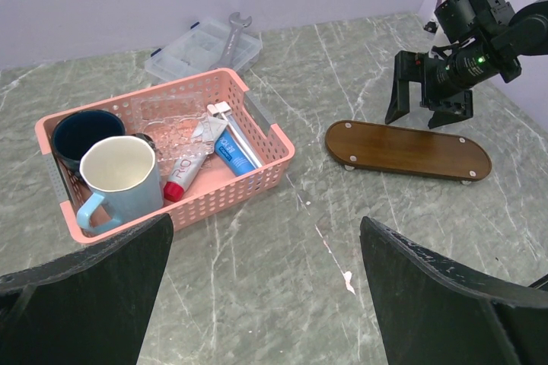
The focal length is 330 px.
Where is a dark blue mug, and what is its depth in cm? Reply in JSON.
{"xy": [87, 133], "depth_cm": 45.7}
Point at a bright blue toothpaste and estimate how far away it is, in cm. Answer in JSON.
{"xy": [234, 150], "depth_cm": 52.2}
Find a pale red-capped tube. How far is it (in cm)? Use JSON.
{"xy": [185, 169], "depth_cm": 48.7}
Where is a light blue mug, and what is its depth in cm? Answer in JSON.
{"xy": [120, 172], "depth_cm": 40.8}
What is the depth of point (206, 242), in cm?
46.3
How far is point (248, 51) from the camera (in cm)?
65.7
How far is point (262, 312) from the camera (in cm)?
42.1
